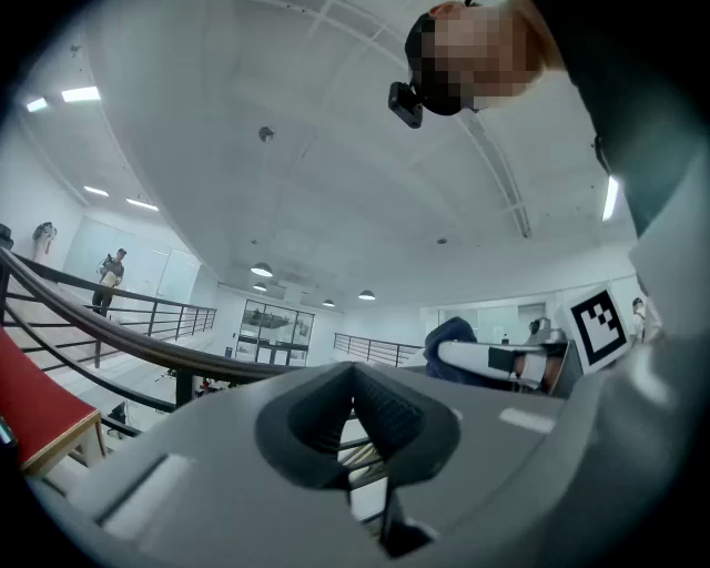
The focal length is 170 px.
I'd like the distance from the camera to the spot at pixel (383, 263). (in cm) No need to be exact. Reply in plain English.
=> The z-distance from the camera to the spot at pixel (383, 263) is 494cm.
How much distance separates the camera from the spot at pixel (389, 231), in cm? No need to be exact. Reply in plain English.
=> In this image, the depth of the spot at pixel (389, 231) is roughly 352cm.
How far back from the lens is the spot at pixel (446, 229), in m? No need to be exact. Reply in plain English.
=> The spot at pixel (446, 229) is at a depth of 3.10m.
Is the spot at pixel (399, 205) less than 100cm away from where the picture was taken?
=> no
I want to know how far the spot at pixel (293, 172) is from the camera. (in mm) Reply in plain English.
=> The spot at pixel (293, 172) sits 2333mm from the camera.
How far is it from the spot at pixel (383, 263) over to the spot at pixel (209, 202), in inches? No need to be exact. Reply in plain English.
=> The distance of the spot at pixel (383, 263) from the spot at pixel (209, 202) is about 176in.
